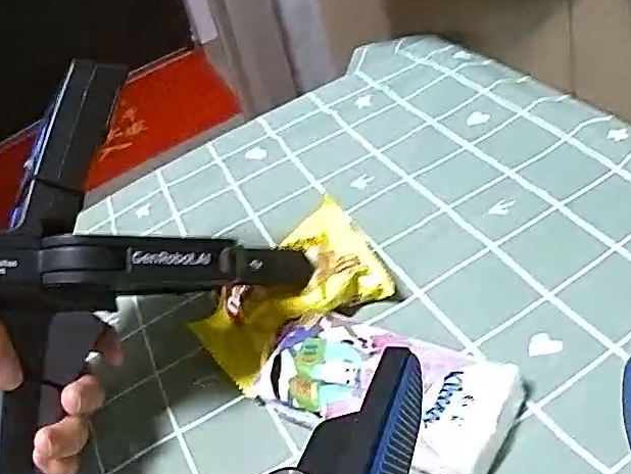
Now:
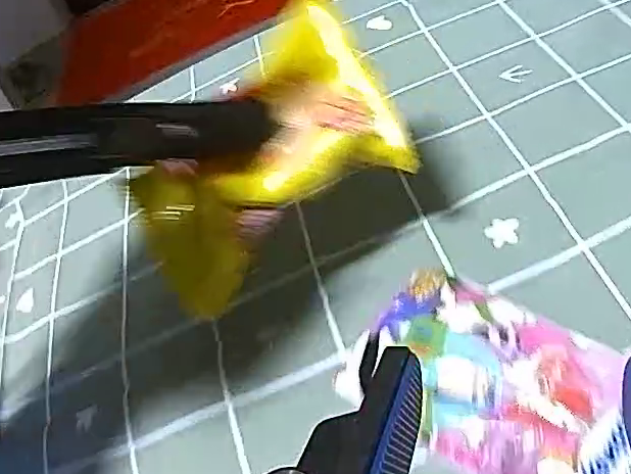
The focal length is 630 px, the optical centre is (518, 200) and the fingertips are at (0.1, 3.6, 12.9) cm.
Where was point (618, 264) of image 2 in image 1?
[445, 301]
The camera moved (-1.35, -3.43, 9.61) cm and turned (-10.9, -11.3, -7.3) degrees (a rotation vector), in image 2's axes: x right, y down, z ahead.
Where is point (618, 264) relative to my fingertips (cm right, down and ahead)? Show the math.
Same point in image 1: (445, 301)
Lens distortion: small
Without the rotation = (445, 301) rotated by (10.9, 11.3, 7.3) degrees = (565, 178)
Shift in y = 178 − 264 = -86 px
Pixels from centre = 178 − 200 = -22 px
Depth = (focal length × move down − pixels from centre × move ahead) ÷ shift = (630 × (-3.43) − (-22) × 9.61) ÷ (-86) = (-2160.9 − (-211.42)) ÷ (-86) = -1949.48 ÷ (-86) = 22.7 cm
Right of the camera = (x − centre x) × depth ÷ focal length = (618 − 518) × 22.7 ÷ 630 = 3.6 cm
Down from the camera = (y − centre y) × depth ÷ focal length = (264 − 200) × 22.7 ÷ 630 = 2.3 cm
From the fingertips = (right, down, depth) − fingertips = (3.6, 2.3, 22.7) − (0.1, 3.6, 12.9) = (3.5, -1.3, 9.8) cm
Between the fingers? no
